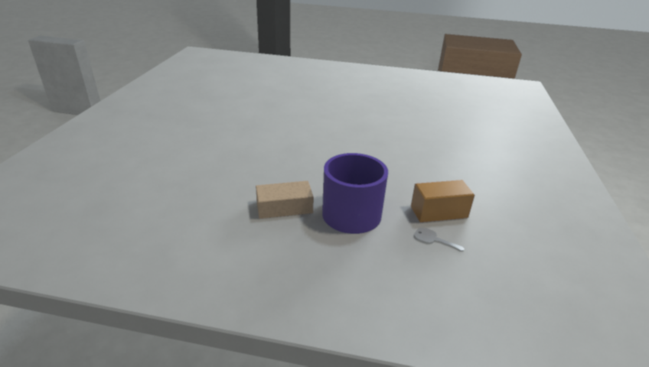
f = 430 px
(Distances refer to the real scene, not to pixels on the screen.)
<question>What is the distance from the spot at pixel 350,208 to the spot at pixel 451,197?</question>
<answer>12.8 cm</answer>
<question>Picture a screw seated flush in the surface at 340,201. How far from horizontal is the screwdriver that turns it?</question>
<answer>0°</answer>
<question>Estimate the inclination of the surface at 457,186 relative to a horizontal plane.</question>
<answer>0°</answer>
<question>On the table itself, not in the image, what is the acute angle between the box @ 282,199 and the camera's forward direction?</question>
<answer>76°</answer>
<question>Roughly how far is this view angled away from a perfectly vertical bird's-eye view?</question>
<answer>56°</answer>
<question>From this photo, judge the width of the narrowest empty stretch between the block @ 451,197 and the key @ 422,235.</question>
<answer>1.1 cm</answer>
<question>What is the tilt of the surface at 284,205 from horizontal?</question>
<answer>90°</answer>
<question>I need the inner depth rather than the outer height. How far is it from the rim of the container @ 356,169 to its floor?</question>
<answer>6.4 cm</answer>
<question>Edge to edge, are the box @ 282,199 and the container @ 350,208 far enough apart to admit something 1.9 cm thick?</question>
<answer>no</answer>
